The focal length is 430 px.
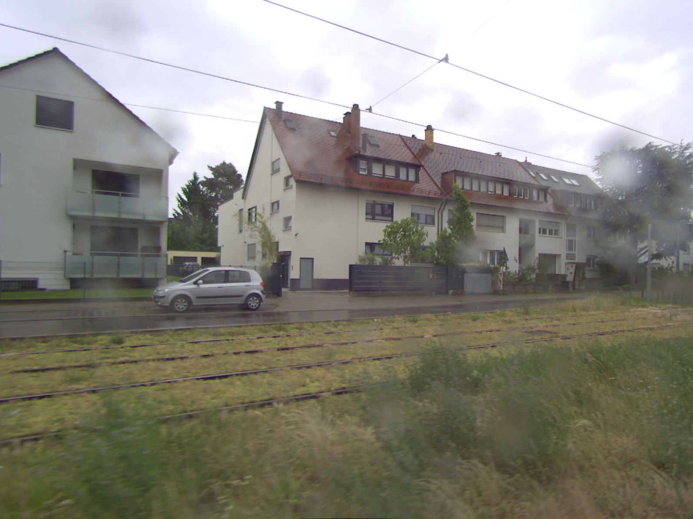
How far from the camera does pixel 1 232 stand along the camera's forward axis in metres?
19.3

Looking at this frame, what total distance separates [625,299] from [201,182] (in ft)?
207

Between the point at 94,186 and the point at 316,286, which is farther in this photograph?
the point at 316,286

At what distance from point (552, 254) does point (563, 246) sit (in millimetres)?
1295

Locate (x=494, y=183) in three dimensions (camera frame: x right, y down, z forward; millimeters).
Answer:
(12359, -6122, 35544)

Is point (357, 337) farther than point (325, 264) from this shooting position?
No

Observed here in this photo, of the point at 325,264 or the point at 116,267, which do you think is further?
the point at 325,264

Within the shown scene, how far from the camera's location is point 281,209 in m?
27.7

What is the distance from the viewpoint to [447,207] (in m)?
29.1

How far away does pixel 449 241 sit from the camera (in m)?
27.0

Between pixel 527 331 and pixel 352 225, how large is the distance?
60.2ft

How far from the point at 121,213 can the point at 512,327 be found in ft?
61.8

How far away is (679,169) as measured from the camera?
117ft

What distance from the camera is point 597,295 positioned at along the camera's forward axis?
2006 centimetres

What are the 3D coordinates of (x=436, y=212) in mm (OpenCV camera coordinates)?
(6641, -3351, 31418)

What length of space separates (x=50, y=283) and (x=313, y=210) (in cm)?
1408

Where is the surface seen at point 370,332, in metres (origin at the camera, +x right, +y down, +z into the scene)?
(0.57, 1.65, 10.04)

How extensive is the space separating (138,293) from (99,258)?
4.42 m

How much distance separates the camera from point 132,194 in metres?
21.3

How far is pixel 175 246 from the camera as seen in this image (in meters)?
58.6

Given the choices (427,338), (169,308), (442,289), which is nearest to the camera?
(427,338)

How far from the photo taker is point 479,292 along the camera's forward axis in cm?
2537

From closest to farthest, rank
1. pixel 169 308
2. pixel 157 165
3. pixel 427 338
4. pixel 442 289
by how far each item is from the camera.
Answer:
pixel 427 338
pixel 169 308
pixel 157 165
pixel 442 289
